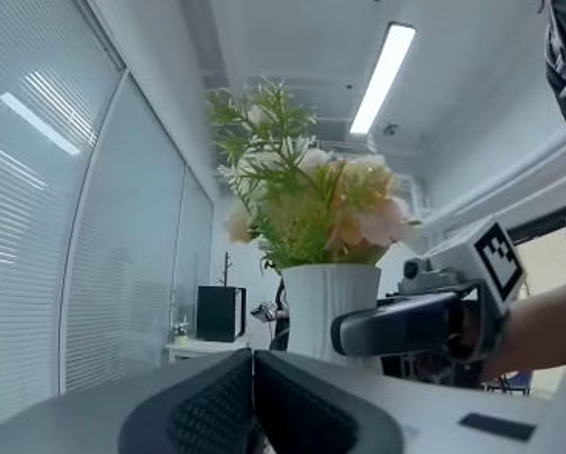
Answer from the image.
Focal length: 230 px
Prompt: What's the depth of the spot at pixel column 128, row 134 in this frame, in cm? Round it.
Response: 111 centimeters

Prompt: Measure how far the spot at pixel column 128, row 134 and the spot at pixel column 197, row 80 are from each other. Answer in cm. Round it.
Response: 148 centimeters

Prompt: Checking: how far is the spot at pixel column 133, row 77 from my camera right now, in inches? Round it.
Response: 42 inches

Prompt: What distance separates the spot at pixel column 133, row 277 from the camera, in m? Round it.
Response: 1.18 meters

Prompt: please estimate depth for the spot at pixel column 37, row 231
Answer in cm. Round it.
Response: 56 centimeters

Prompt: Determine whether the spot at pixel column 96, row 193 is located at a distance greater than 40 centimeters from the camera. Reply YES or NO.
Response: YES

